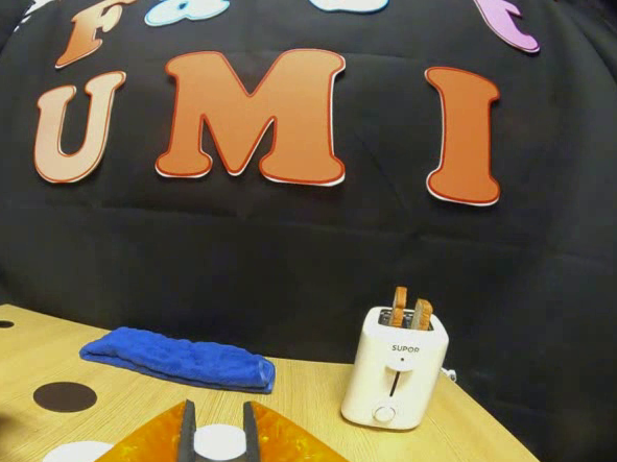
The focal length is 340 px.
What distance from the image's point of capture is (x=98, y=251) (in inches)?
24.94

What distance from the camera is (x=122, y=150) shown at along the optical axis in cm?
63.5

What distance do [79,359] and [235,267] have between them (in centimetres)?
36.5

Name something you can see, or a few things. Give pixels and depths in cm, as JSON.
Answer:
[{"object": "dark round coaster", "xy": [65, 395], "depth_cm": 32.8}, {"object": "blue cloth", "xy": [178, 360], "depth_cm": 50.4}, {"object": "teacup lid", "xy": [220, 443], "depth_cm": 10.1}]

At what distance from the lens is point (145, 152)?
629 millimetres

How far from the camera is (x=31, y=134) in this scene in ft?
2.10

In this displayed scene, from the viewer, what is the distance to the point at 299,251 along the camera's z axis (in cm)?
61.3

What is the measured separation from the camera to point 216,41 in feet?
2.03

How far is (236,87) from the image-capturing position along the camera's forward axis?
0.60 metres

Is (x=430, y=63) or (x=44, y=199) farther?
(x=44, y=199)

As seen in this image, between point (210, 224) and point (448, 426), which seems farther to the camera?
point (210, 224)

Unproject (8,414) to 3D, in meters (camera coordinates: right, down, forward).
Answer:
(-0.362, 0.269, 0.230)

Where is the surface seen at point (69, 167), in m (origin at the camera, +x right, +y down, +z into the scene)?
(-0.553, -0.191, 0.635)

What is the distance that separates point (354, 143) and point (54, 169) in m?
0.70

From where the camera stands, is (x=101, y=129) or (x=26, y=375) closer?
(x=26, y=375)

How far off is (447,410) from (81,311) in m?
0.81

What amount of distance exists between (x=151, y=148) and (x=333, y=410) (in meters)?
0.66

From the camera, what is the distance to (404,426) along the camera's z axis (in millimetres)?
375
